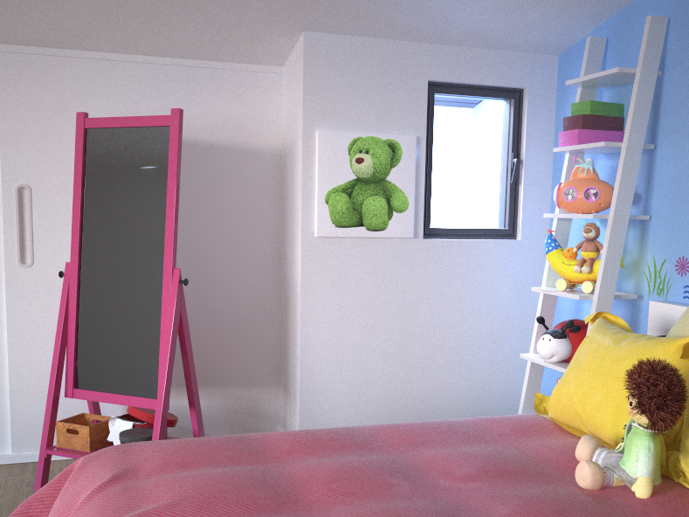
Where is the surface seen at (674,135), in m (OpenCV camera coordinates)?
(1.22, -0.45, 2.89)

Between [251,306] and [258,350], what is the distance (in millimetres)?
211

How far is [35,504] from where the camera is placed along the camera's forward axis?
2089mm

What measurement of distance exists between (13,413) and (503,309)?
224 centimetres

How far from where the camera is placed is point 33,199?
330 centimetres

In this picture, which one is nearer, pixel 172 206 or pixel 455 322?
pixel 172 206

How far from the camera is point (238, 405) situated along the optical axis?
3.62 m

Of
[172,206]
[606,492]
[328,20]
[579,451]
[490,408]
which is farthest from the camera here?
[490,408]

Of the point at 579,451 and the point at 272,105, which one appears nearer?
the point at 579,451

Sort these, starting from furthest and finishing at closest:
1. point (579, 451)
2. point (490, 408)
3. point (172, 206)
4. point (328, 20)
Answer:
point (490, 408) > point (328, 20) > point (172, 206) > point (579, 451)

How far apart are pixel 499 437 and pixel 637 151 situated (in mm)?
1308

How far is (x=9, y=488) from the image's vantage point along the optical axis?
3017mm

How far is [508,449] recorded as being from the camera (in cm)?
213

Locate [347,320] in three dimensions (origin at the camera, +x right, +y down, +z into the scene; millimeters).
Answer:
(15, 270, 3376)

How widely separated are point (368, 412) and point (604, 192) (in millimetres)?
1374

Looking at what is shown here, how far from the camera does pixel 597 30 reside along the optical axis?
3.34 meters

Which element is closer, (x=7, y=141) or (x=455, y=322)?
(x=7, y=141)

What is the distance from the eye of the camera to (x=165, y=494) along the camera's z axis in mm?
1752

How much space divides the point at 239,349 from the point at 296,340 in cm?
37

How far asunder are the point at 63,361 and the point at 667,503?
232cm

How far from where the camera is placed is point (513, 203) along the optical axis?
11.9ft

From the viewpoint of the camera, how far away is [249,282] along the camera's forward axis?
360 cm

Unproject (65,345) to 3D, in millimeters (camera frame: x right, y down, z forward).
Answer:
(-1120, 349, 3092)
